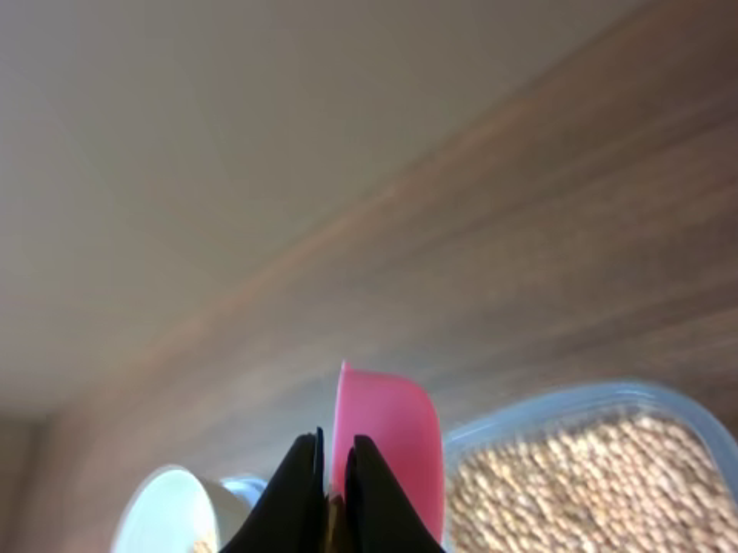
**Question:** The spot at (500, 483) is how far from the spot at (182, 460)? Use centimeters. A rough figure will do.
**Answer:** 46 centimeters

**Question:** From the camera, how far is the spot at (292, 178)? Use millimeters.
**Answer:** 515 millimeters

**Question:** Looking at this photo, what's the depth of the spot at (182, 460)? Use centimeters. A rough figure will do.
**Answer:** 60 centimeters

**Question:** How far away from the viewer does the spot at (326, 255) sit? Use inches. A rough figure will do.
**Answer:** 22 inches

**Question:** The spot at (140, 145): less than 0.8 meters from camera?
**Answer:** yes

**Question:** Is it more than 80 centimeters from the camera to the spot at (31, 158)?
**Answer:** no

